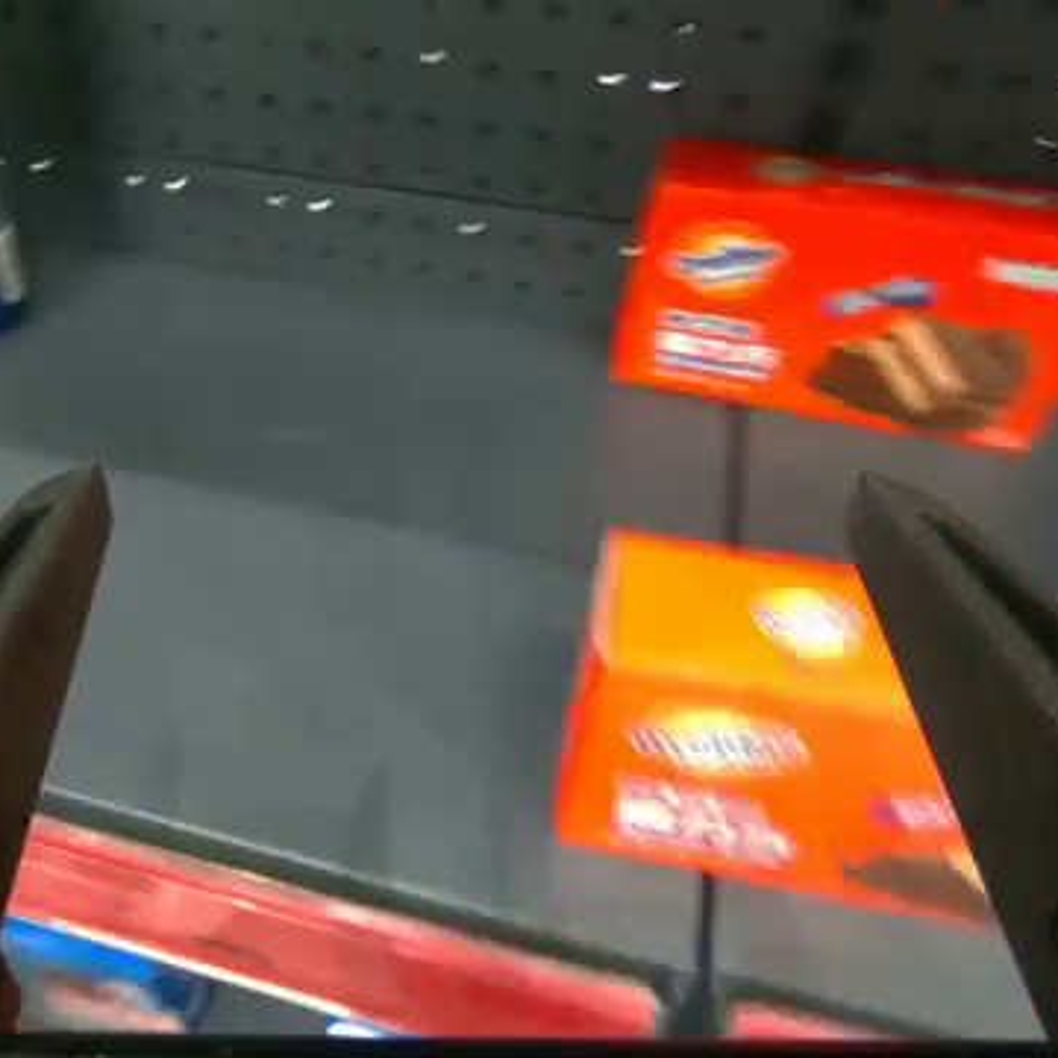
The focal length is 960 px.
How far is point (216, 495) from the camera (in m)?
0.38
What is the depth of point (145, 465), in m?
0.39
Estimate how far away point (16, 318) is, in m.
0.45
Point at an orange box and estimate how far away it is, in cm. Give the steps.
Position in the image: (900, 298)
Endpoints: (865, 425), (911, 171)
Size in pixels = sqrt((911 - 865)**2 + (425 - 171)**2) = 258 px
Actual size ~ 10.5 cm
Distance = focal length * actual size / size in pixels = 960 * 10.5 / 258 = 39.1 cm
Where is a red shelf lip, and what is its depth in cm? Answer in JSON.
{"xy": [377, 968], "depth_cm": 28.5}
